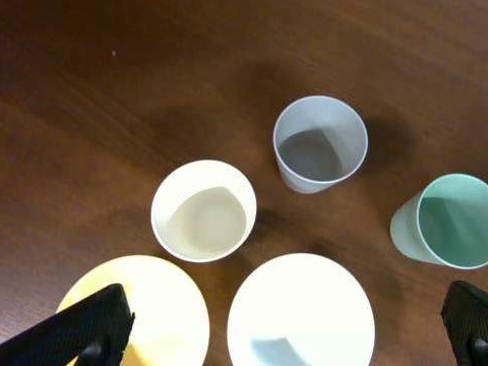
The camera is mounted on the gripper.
The horizontal offset in the image from the tool tip to the white cup at column 320, row 130 is 30 mm right.
The arm's lateral step to align the jaws with the green cup at column 450, row 223 is 160 mm right.
The white cup at column 320, row 130 lies ahead of the gripper tips, along the gripper axis, by 243 mm.
The remaining forward travel before the fingers are even with the green cup at column 450, row 223 is 207 mm.
